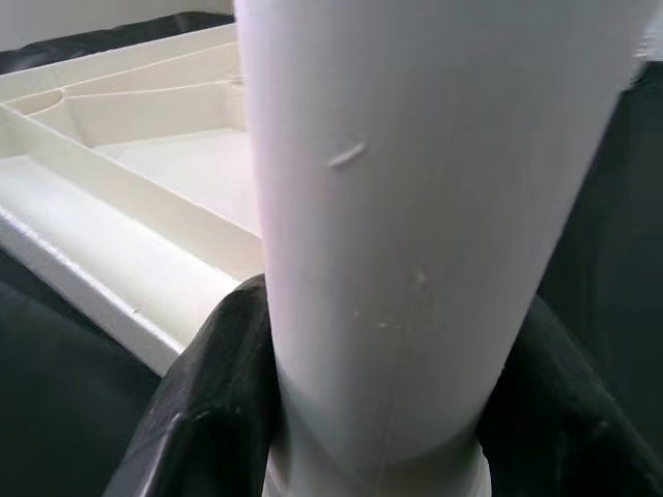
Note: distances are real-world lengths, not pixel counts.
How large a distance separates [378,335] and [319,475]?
1.21 inches

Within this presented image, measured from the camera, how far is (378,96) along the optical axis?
0.157ft

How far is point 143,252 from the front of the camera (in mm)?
161

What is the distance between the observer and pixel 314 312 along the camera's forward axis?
54mm

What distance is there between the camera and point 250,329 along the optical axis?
2.51 inches

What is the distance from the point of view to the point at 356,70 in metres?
0.047

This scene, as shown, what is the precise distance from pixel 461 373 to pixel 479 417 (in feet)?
0.047

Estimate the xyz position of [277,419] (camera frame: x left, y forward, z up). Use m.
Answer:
(0.009, 0.067, -0.029)

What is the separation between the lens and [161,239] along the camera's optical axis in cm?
16.5

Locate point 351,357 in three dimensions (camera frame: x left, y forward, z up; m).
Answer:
(-0.003, 0.054, -0.015)

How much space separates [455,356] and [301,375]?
21 millimetres

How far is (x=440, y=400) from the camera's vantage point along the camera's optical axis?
0.057 metres

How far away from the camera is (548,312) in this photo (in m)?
0.065

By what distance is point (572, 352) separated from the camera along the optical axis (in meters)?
0.059

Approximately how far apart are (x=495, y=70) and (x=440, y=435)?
4.9cm

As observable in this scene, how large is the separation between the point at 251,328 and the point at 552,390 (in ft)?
0.140

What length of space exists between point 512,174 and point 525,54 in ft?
0.046

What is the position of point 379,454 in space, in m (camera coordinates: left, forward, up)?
(-0.007, 0.062, -0.031)
